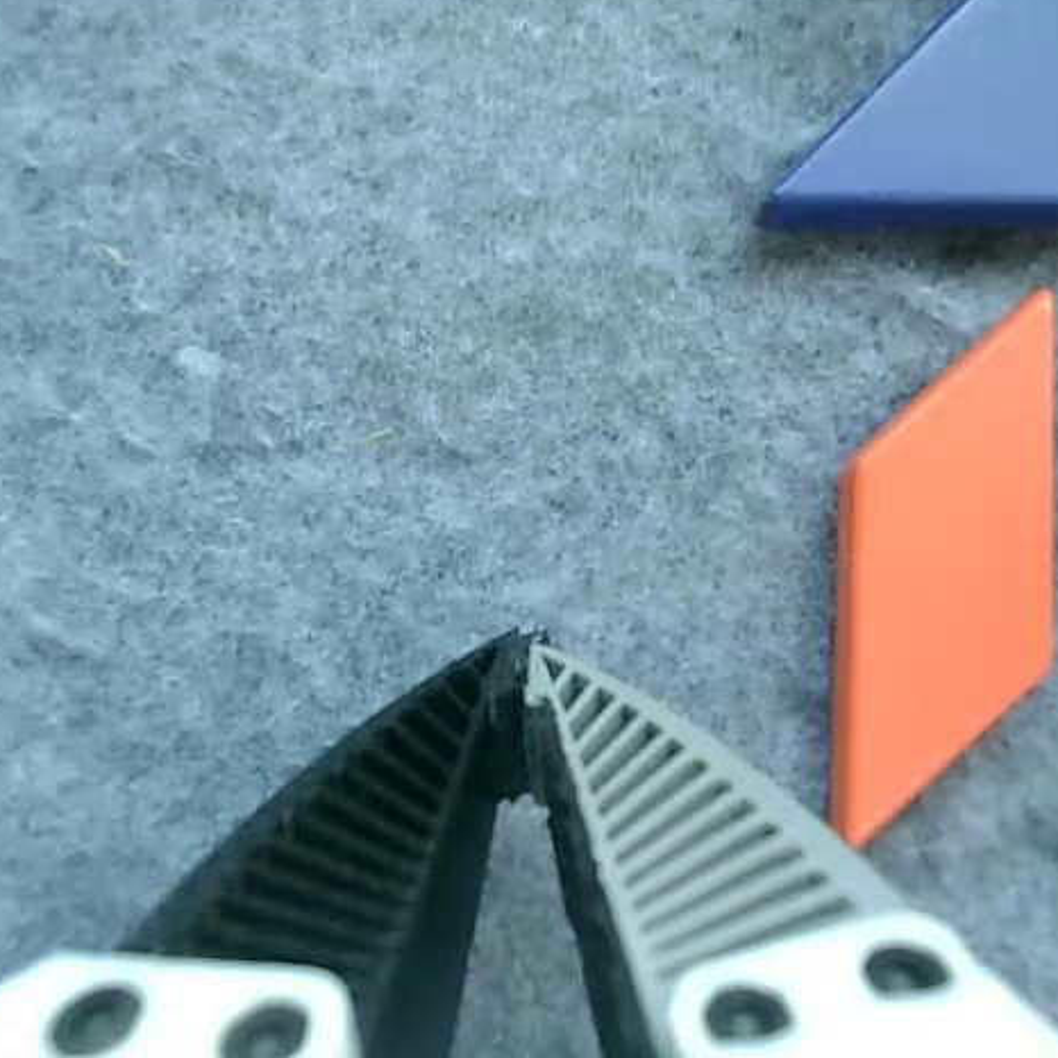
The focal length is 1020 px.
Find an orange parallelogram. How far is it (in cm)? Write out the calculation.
Pixel: (943, 598)
Edges: (838, 563), (1054, 571)
Size in the image = √((1054 − 838)² + (571 − 563)²) = 216 px
Physical size ≈ 2.6 cm
Distance from the camera = focal length × physical size ÷ size in the image = 1020 × 2.6 ÷ 216 = 12.3 cm
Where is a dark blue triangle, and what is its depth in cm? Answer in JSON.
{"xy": [988, 132], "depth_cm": 13.1}
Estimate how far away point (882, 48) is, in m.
0.142
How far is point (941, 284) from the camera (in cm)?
13.9
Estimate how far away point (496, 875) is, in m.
0.132
